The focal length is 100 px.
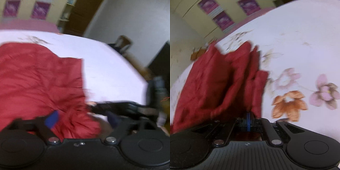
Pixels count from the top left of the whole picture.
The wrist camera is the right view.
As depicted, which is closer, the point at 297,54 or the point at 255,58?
the point at 297,54

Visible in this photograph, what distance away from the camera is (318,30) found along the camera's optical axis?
0.594 feet

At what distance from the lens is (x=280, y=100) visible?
0.472 feet

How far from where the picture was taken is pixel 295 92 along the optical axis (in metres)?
0.14

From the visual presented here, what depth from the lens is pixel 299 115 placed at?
4.59 inches

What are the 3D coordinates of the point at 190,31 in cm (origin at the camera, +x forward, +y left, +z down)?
(176.9, 157.1, -137.4)

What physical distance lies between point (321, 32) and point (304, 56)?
102 mm

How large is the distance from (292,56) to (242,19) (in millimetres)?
2383

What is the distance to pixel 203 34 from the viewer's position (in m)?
2.09

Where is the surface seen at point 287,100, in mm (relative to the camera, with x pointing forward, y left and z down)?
(137, -48, 23)

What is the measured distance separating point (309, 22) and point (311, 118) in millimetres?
269

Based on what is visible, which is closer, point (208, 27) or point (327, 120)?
point (327, 120)

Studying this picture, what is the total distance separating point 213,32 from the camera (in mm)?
2112

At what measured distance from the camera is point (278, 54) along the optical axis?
20.4cm

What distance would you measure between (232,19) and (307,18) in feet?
7.52

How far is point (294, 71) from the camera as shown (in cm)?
15.8

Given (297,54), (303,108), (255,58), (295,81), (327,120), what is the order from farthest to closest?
1. (255,58)
2. (297,54)
3. (295,81)
4. (303,108)
5. (327,120)
